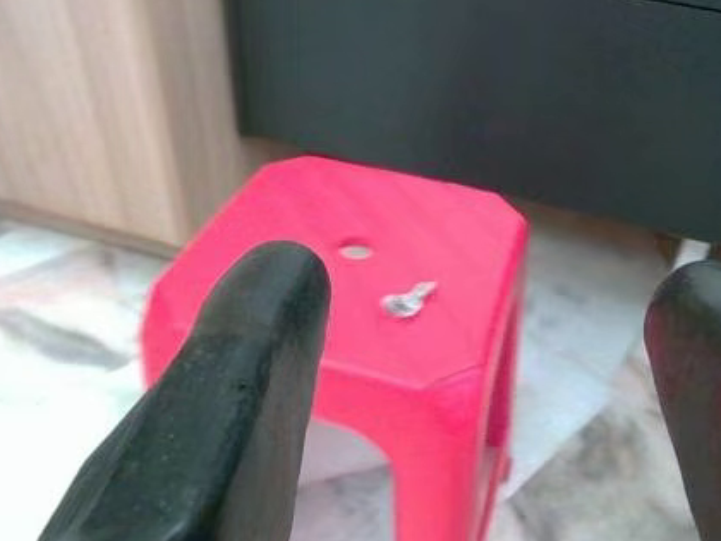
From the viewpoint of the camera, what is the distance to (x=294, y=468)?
93 millimetres

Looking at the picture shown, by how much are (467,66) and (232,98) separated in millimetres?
401

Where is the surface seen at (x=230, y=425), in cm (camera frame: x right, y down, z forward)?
(-1.1, 1.4, 6.5)

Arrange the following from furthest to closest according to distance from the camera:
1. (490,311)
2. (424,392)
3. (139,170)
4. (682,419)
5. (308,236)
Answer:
(139,170)
(308,236)
(490,311)
(424,392)
(682,419)

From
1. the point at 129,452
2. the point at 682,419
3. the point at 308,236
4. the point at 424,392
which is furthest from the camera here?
the point at 308,236

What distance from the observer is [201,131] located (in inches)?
43.29

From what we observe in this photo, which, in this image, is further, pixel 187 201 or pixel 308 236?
pixel 187 201

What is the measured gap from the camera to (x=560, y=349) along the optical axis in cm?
112.5

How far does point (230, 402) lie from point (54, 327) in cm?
119.0

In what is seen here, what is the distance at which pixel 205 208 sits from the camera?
1.16 metres

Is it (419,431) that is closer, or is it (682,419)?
(682,419)

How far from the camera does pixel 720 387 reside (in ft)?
0.26

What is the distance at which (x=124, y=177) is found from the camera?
1121 mm

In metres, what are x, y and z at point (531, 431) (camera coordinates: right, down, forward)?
(0.249, 0.235, 1.000)

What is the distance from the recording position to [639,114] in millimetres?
911

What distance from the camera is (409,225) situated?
622 millimetres

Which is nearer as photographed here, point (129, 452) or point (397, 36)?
point (129, 452)

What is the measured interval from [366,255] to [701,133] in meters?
0.57

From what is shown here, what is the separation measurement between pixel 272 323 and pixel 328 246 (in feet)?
1.69

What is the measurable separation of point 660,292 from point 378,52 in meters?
0.96

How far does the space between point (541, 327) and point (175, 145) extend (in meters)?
0.65

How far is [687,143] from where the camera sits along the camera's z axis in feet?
2.98

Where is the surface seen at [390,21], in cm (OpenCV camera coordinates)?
(4.3, -34.7, 97.3)
